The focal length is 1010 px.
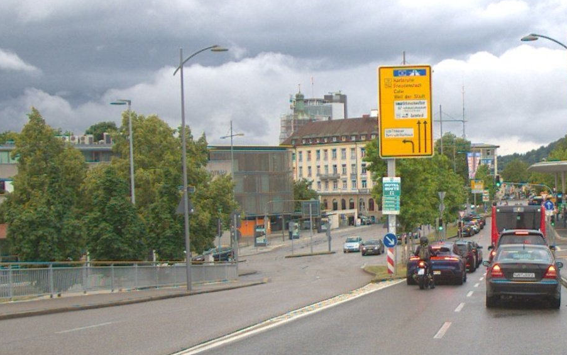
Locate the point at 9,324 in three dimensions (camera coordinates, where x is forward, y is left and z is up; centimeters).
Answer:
(2078, 535, -278)

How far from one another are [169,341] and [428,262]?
56.2ft

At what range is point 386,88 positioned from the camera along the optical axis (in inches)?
1702

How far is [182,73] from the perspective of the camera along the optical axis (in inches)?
1522

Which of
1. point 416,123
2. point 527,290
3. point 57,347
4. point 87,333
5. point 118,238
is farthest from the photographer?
point 416,123

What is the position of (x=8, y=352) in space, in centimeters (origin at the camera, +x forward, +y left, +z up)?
(1480, 384, -235)

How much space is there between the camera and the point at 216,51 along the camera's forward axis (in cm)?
3826

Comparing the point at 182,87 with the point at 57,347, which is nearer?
the point at 57,347

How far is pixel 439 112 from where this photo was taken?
140 feet

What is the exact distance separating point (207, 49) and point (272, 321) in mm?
21074

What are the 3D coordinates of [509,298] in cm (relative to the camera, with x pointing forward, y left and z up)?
(2234, -506, -257)

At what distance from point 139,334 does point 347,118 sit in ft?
88.8

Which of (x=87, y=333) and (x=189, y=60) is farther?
(x=189, y=60)

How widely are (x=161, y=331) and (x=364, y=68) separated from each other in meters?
27.1

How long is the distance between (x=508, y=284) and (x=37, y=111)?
62.1m

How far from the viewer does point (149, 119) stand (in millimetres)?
75301

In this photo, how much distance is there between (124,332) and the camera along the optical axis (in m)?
17.7

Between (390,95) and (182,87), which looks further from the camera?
(390,95)

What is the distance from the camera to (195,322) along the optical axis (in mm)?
19322

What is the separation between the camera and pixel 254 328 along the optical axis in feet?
56.9

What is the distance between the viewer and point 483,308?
857 inches

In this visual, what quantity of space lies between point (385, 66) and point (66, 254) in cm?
1625

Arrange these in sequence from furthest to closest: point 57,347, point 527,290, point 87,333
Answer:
point 527,290, point 87,333, point 57,347
